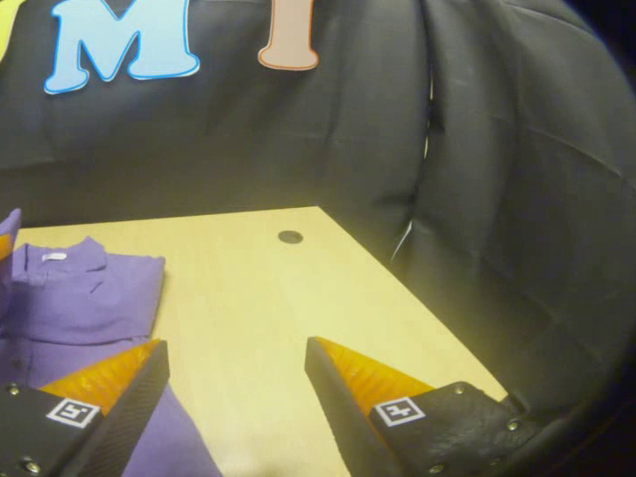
(1) Give me the range from the camera to the purple garment located at <68, 294>. Use cm.
Solution: 28.9
(2) Could you check if the black cloth wall located at <467, 161> is closer to the camera than 90 cm? (yes/no)
Solution: Yes
(3) I'd like the distance from the camera to pixel <434, 295>. Use cm.
Solution: 75.9
(4) closest to cam between pixel <401, 195> and pixel <170, 127>?
Solution: pixel <170, 127>
